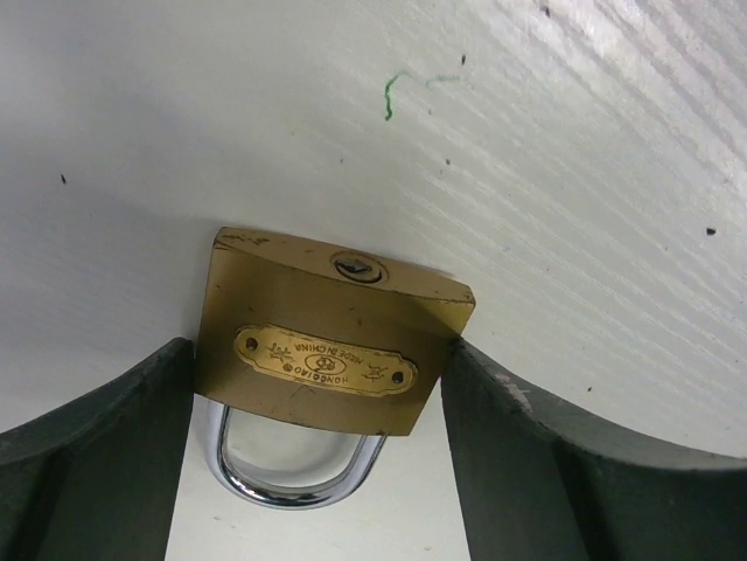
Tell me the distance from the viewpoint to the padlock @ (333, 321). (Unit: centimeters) 12.7
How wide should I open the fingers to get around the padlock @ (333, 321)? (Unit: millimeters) 64
